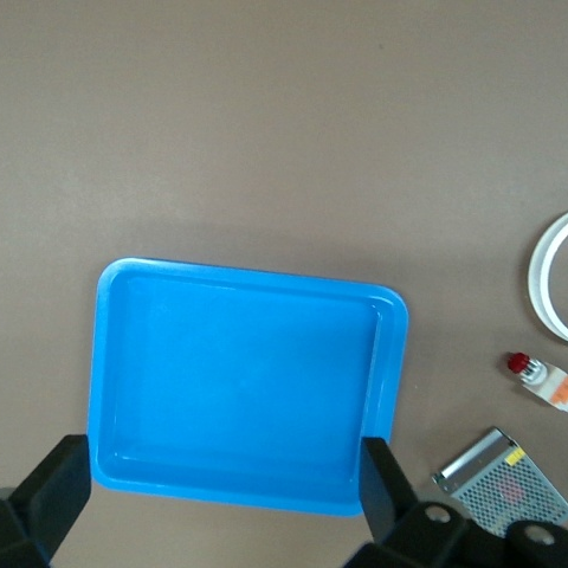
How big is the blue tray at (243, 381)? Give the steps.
True size ≈ 33.5 cm
Edges: (92, 370), (395, 404)
Size in pixels = sqrt((395 - 92)^2 + (404 - 370)^2) = 305 px
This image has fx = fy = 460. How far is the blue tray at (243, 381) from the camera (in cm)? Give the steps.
Depth = focal length * true size / size in pixels = 460 * 33.5 / 305 = 50.5 cm
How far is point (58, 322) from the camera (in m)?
0.525
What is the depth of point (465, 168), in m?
0.503
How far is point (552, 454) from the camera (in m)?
0.541
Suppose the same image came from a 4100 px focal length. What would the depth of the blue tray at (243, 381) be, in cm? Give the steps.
Depth = focal length * true size / size in pixels = 4100 * 33.5 / 305 = 450.3 cm
